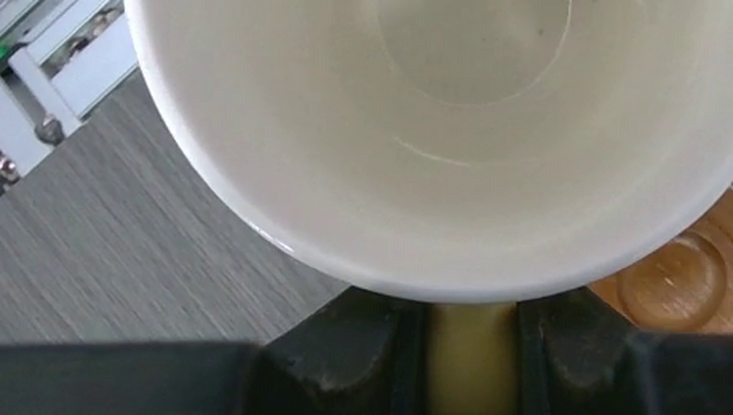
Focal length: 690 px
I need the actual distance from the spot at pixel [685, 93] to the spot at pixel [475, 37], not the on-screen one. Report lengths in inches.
About 1.8 inches.

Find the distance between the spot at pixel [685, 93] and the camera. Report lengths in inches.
About 3.6 inches.

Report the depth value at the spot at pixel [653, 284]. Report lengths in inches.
About 9.6 inches.

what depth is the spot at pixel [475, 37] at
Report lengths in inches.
About 5.0 inches.

